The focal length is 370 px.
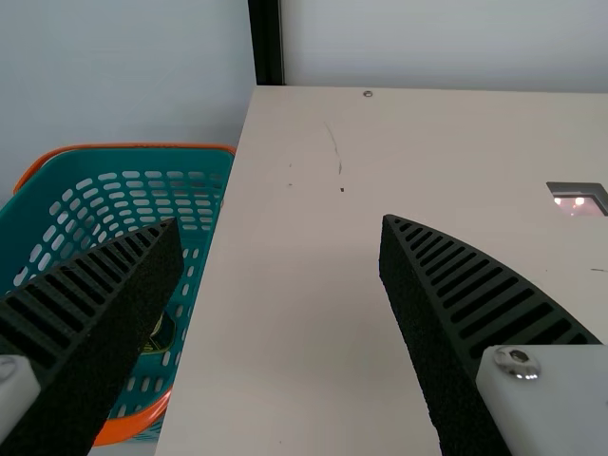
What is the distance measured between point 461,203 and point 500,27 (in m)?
0.303

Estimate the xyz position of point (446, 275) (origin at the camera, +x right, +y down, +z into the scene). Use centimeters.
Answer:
(3.8, 1.4, 9.9)

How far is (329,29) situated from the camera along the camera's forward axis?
1.724ft

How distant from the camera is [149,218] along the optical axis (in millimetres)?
627

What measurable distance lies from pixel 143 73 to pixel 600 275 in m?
0.645

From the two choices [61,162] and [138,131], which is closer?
[61,162]

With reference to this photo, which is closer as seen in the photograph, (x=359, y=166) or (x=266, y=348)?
(x=266, y=348)

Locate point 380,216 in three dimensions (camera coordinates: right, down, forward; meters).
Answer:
(0.079, -0.006, 0.382)

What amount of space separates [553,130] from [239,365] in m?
0.484

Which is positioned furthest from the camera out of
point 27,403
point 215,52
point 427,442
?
point 215,52

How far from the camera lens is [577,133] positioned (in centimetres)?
47.7

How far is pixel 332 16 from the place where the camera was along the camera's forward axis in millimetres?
512

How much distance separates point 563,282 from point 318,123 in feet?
1.067

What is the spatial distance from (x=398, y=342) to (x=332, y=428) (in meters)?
0.083

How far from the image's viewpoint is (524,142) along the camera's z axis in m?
0.463

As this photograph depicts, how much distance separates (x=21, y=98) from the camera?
2.035 ft

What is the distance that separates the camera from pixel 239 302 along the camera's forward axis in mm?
318

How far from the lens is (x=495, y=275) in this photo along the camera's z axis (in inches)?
3.72

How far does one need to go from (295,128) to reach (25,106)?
50.0cm

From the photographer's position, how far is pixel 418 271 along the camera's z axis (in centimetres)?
10.0

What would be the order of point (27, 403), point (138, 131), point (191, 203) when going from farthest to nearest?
point (138, 131), point (191, 203), point (27, 403)

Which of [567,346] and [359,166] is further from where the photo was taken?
[359,166]

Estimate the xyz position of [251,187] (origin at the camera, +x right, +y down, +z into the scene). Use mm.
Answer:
(-58, -38, 411)
